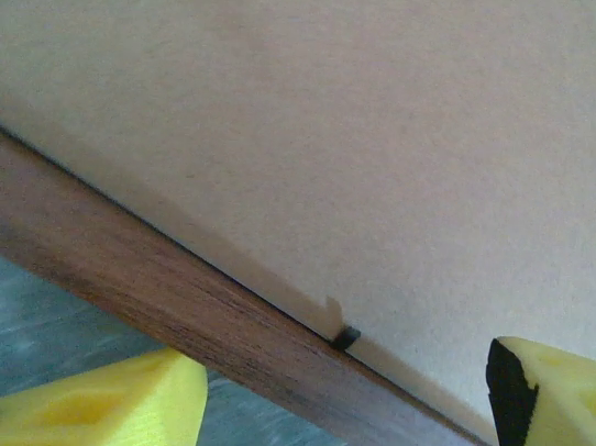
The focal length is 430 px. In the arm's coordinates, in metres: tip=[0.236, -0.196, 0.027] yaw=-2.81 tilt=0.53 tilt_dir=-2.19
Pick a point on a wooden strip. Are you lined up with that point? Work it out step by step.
Wooden strip: pixel (62, 230)
Where the gripper would land: (325, 331)
Error right in the picture ≈ -0.052 m
Error up in the picture ≈ 0.033 m
Picture right, in the arm's axes = (cos(yaw), sin(yaw)) = (cos(-2.81), sin(-2.81)) = (-0.946, -0.326)
Picture up, in the arm's axes = (-sin(yaw), cos(yaw)) = (0.326, -0.946)
Move = error right × picture right + error up × picture up = -0.052 × (-0.946, -0.326) + 0.033 × (0.326, -0.946) = (0.060, -0.014) m
Goal = tip + move = (0.236, -0.196) + (0.060, -0.014) = (0.296, -0.210) m
Distance to move = √(0.060² + (-0.014)²) = 0.062 m
Lined up (within 0.02 m)? 0.062 ≥ 0.02, so no
